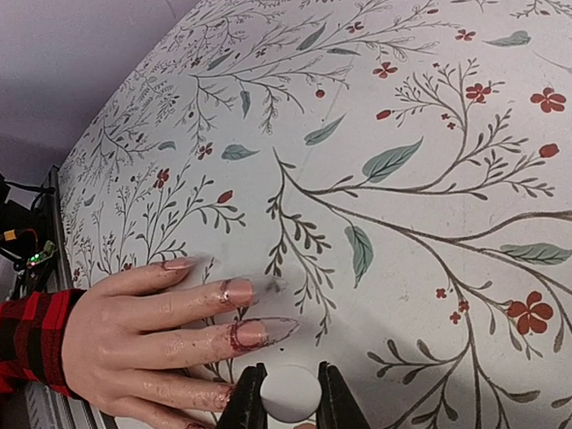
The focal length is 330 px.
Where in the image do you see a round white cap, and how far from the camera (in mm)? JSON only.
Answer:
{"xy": [289, 397], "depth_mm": 75}

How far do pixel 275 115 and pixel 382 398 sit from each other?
16.9cm

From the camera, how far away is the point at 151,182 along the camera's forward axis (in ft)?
0.824

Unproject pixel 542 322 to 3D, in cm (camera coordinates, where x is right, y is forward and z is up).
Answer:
(8.5, 8.2, -3.6)

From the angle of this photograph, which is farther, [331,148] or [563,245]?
[331,148]

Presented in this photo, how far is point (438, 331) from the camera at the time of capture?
0.101 metres

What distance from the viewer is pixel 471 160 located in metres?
0.122

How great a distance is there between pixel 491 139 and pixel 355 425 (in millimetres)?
122

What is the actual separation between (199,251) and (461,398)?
5.85 inches

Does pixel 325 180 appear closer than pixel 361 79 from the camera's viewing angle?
Yes

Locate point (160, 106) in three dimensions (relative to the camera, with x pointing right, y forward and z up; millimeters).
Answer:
(-134, 322, 115)

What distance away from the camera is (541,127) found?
10.9 centimetres

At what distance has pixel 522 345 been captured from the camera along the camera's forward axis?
8.3 cm

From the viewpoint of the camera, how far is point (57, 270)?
29.6 centimetres

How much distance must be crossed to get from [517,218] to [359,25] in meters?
0.176

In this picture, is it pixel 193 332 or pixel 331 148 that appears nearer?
pixel 193 332

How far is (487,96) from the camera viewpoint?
0.425 feet

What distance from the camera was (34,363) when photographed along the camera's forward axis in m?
0.164
